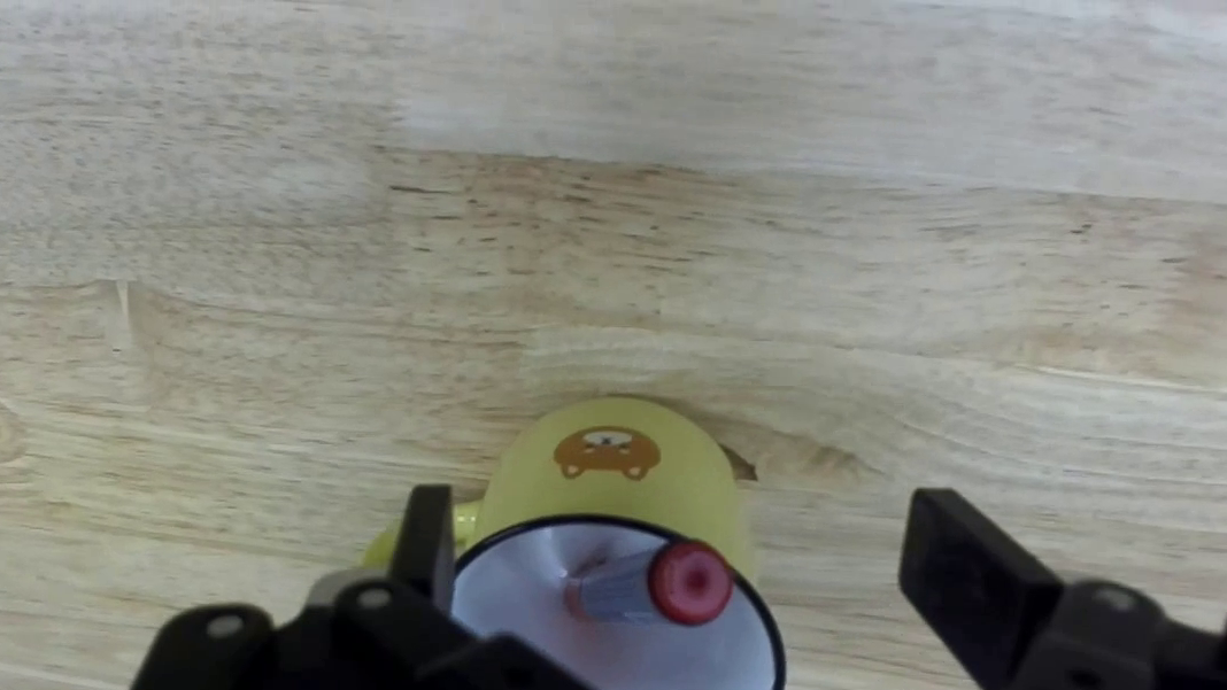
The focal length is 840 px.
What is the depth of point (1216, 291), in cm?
24.1
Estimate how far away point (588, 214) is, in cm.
26.2
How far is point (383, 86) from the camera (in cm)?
25.5
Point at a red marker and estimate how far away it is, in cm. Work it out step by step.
Position in the image: (653, 587)
Edges: (649, 553), (649, 622)
Size in the image = 622 − 553 = 69 px
True size ≈ 1.6 cm
Distance = focal length × true size / size in the image = 840 × 1.6 / 69 = 19.5 cm
